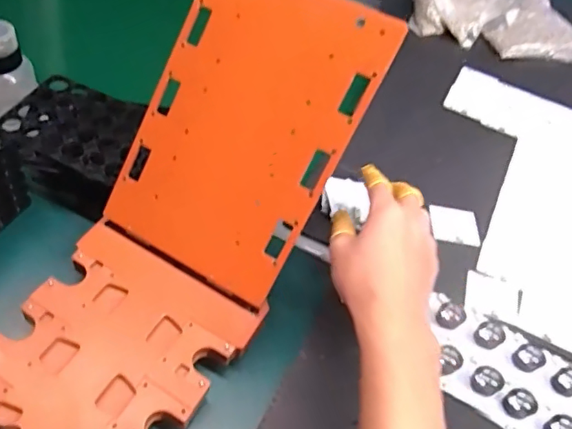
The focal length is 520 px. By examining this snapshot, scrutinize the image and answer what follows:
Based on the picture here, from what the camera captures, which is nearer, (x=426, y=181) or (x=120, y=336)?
(x=120, y=336)

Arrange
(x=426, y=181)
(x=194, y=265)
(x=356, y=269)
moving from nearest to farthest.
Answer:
1. (x=356, y=269)
2. (x=194, y=265)
3. (x=426, y=181)

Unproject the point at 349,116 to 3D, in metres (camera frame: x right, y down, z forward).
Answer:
(0.043, -0.070, 0.395)

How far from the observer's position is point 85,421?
1.123 ft

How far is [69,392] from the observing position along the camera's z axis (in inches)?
13.82

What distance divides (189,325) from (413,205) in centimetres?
20.5

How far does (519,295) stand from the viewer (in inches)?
20.82

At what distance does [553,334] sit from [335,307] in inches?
7.76

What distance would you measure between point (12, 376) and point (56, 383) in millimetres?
33

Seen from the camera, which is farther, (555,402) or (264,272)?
(555,402)

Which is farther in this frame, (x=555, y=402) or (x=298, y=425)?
(x=555, y=402)

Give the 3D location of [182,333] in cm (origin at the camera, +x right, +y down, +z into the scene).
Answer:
(-8.4, 9.5, 39.9)

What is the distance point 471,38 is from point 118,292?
0.63m

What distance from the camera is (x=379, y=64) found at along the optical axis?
1.277ft

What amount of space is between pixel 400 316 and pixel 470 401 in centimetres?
14.4

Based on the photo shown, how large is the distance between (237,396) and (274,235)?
132 millimetres

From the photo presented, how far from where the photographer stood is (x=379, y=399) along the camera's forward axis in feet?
1.04

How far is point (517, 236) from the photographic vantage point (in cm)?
57.3

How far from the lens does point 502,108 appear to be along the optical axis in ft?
2.29

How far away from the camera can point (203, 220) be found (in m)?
0.42

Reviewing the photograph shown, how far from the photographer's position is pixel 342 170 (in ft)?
1.90

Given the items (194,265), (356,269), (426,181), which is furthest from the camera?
(426,181)

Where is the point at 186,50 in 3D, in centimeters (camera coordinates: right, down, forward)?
(-8.3, -13.1, 41.7)
